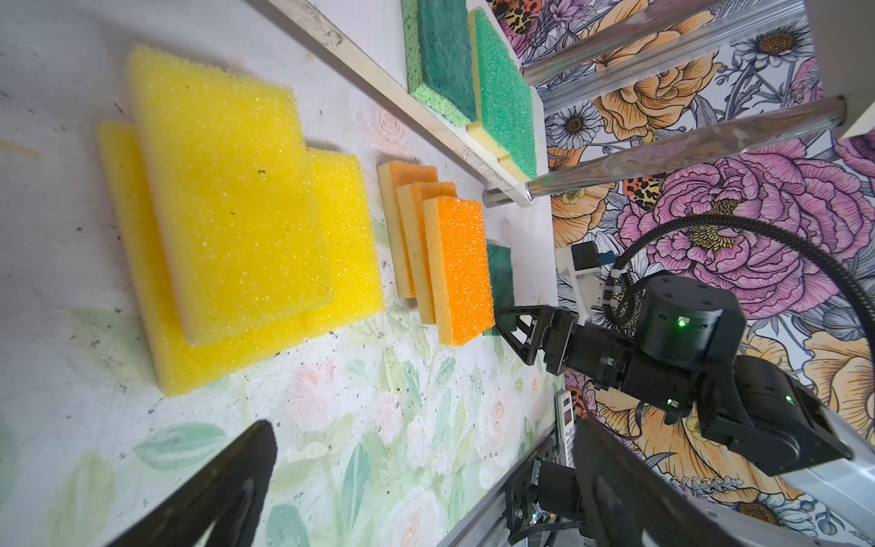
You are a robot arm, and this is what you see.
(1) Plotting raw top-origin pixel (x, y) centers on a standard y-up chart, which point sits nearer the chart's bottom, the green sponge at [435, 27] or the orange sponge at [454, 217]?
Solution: the green sponge
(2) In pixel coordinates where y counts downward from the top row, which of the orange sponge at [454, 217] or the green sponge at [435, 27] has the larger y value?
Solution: the orange sponge
